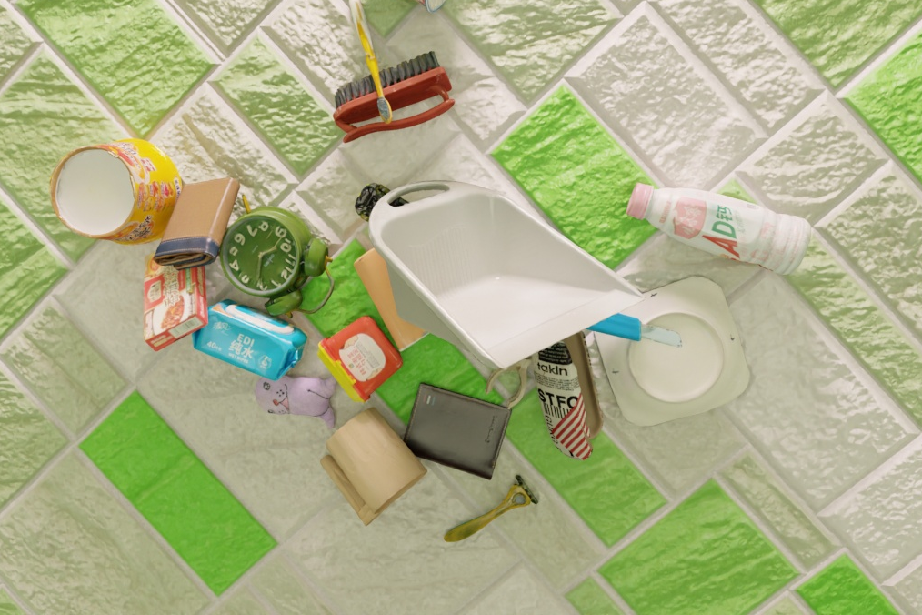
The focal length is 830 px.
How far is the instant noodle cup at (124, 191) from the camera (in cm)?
102.2
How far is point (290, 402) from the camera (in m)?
1.04
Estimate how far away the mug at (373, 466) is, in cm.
103.9
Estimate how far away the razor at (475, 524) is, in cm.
106.0
